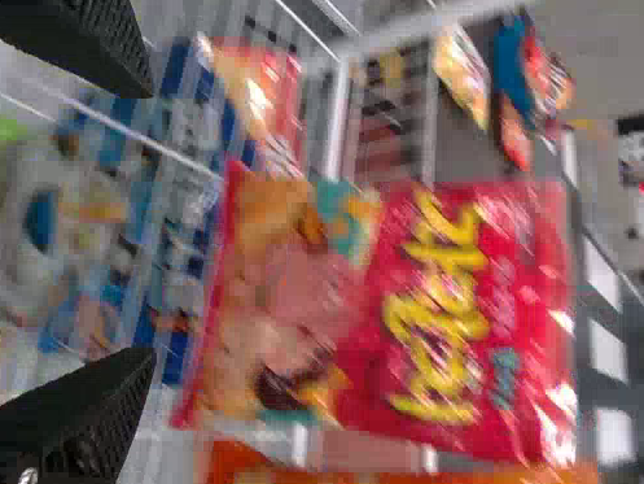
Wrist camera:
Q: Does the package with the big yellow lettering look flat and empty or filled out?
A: Filled out
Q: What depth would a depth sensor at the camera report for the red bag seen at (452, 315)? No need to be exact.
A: About 27 cm.
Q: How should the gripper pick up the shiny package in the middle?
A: Gently, without crushing it
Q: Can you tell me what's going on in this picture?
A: A blurry view past two dark gripper fingers shows a shiny red snack-style package with yellow lettering, with wire racks and other colorful packages around it.
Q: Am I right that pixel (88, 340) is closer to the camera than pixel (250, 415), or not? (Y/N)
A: N.
